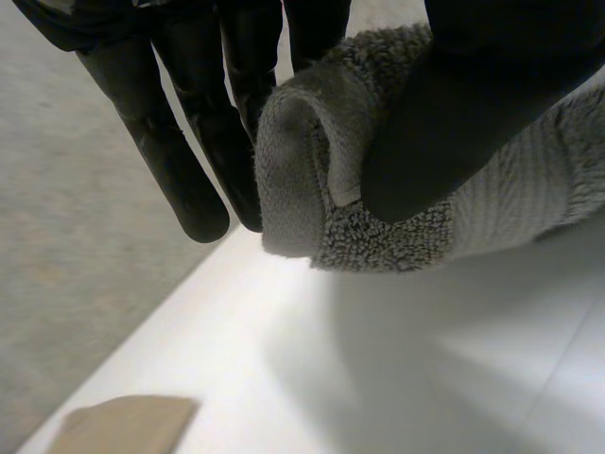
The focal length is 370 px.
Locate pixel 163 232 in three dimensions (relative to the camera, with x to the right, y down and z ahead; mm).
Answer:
(-227, 3, 598)

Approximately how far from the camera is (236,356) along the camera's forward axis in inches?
12.88

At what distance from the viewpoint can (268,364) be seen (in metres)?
0.287

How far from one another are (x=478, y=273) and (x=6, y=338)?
613 mm

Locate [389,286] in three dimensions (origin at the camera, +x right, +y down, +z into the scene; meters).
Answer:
(0.062, 0.040, 0.266)

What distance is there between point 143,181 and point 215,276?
19.6cm

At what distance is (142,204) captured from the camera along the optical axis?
0.579 m

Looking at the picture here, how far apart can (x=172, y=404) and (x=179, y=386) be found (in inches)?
1.56

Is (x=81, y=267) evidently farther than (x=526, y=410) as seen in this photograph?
Yes

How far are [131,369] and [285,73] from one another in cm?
53.1

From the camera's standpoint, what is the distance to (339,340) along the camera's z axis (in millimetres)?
258

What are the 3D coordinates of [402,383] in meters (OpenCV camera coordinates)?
(0.054, 0.084, 0.203)

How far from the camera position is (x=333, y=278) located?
1.046 feet

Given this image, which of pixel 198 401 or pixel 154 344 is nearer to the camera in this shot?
pixel 198 401

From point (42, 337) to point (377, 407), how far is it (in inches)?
21.35

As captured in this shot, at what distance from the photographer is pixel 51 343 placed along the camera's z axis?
1.780ft

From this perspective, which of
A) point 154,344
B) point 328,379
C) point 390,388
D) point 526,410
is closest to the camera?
point 526,410

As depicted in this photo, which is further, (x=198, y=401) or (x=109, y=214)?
(x=109, y=214)

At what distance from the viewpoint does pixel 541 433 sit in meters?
0.148

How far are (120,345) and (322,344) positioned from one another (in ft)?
1.484

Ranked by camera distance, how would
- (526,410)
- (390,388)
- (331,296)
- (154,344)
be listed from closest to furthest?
(526,410) < (390,388) < (331,296) < (154,344)

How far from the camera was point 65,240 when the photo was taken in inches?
21.18

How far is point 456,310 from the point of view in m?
0.216
